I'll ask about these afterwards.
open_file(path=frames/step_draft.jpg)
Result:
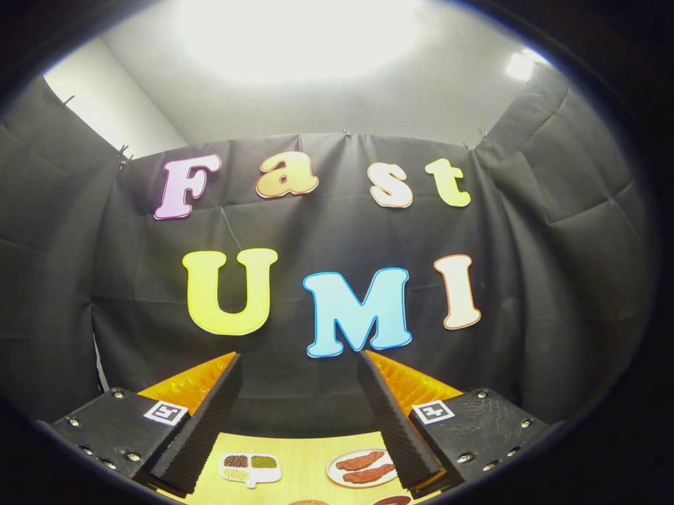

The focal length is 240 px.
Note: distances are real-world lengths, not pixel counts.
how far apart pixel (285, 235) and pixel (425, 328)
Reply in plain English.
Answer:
The distance of pixel (285, 235) from pixel (425, 328) is about 0.558 m.
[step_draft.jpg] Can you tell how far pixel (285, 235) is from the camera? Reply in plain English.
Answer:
Relative to the camera, pixel (285, 235) sits at a depth of 0.712 m.
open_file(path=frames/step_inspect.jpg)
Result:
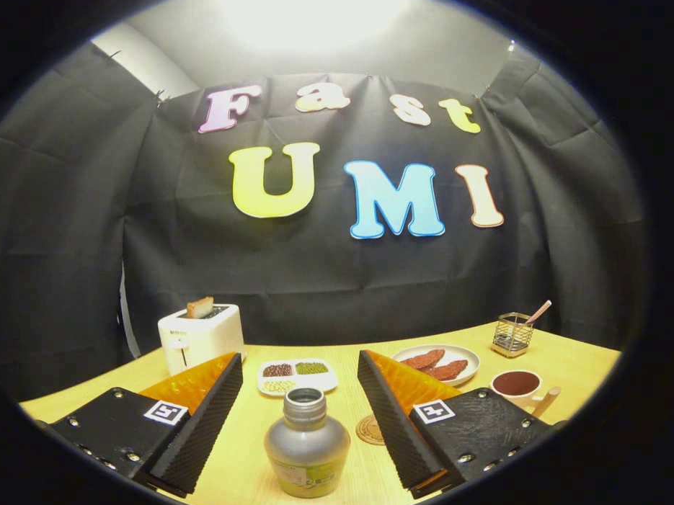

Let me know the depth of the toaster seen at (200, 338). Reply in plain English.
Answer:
The toaster seen at (200, 338) sits 0.311 m from the camera.
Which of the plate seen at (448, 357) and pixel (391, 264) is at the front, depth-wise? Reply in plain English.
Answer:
Out of the plate seen at (448, 357) and pixel (391, 264), closest to the camera is the plate seen at (448, 357).
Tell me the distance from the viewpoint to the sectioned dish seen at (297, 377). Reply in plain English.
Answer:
The depth of the sectioned dish seen at (297, 377) is 0.386 m.
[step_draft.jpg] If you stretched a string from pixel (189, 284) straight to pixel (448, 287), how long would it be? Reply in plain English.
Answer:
The real-world distance between pixel (189, 284) and pixel (448, 287) is approximately 0.837 m.
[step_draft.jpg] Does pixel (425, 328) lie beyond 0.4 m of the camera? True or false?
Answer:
true
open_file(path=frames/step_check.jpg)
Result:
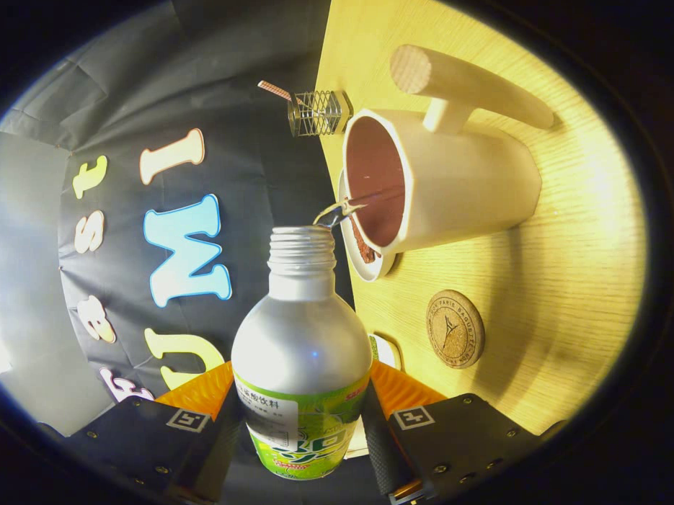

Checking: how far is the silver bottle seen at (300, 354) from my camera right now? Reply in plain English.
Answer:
The silver bottle seen at (300, 354) sits 0.079 m from the camera.
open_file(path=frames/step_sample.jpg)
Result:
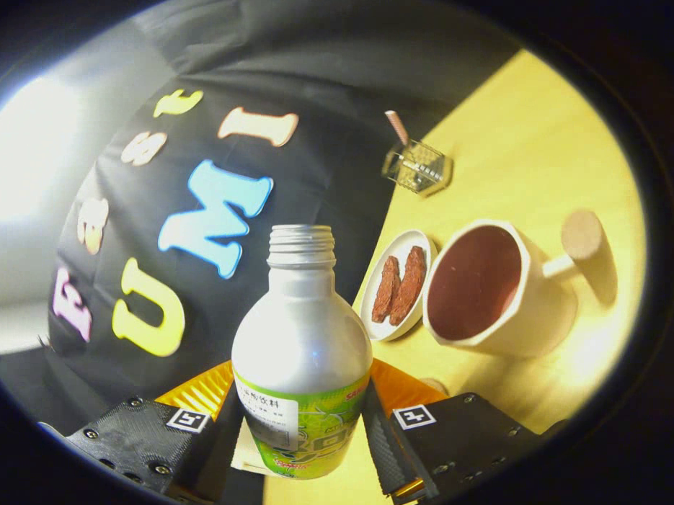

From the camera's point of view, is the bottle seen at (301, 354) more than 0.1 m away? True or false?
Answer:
false
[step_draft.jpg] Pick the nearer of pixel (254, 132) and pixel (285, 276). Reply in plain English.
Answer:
Of pixel (254, 132) and pixel (285, 276), the camera is closer to pixel (285, 276).
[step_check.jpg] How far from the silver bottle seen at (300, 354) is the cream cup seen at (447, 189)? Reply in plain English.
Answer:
The real-world distance between the cream cup seen at (447, 189) and the silver bottle seen at (300, 354) is approximately 0.087 m.
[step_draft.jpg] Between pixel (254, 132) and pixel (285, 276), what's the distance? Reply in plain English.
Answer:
Straight-line distance, pixel (254, 132) to pixel (285, 276): 1.910 m.
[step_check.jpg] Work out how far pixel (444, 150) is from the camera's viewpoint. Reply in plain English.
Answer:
The z-distance from the camera to pixel (444, 150) is 0.072 m.
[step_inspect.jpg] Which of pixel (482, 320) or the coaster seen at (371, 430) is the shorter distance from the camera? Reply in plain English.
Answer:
Checking pixel (482, 320) against the coaster seen at (371, 430), the one with less depth is the coaster seen at (371, 430).
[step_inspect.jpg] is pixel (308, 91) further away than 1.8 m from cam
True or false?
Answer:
false
